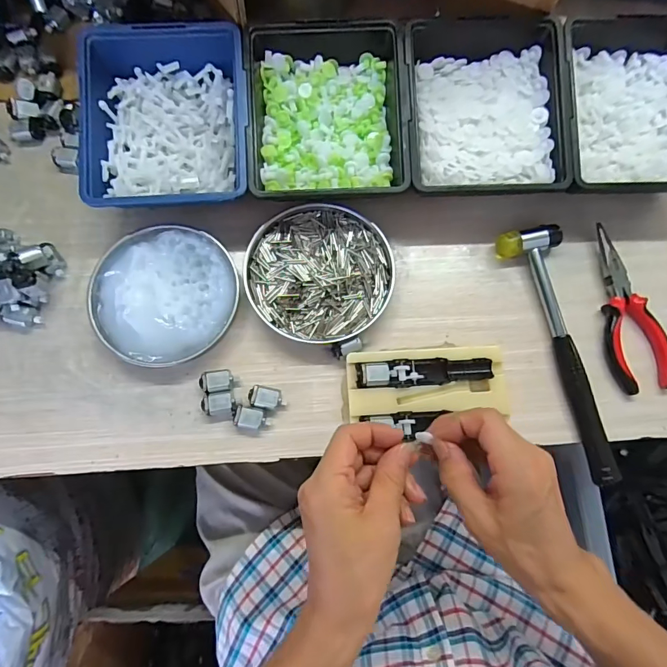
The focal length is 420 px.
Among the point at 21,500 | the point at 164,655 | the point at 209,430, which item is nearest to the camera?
the point at 209,430

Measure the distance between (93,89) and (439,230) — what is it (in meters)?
0.38

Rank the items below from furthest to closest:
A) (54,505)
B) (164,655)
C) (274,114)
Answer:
(164,655) > (54,505) > (274,114)

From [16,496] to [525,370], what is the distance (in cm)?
57.3

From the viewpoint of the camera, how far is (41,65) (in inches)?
17.41

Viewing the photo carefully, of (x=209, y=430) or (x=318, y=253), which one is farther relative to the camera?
(x=318, y=253)

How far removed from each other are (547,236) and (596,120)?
0.424 ft

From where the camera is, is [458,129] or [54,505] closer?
[458,129]

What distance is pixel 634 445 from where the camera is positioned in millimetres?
538

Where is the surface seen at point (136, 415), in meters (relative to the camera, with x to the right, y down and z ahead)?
(-0.176, 0.073, 0.371)

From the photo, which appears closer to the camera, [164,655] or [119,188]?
[119,188]

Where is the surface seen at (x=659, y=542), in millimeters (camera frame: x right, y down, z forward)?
(407, 260, 519)

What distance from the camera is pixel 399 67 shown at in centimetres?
38.0

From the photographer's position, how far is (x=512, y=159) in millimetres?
383

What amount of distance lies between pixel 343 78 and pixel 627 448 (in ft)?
1.84

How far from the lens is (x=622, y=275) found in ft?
1.29

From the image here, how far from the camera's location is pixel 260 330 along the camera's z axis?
39.1 cm

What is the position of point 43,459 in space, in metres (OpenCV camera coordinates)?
(-0.253, 0.110, 0.363)

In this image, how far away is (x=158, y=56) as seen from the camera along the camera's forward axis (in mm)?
402

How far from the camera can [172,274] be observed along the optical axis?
38.7 cm

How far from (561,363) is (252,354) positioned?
285mm

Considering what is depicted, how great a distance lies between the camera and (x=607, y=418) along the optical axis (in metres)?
0.37

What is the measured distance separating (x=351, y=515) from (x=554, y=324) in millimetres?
264
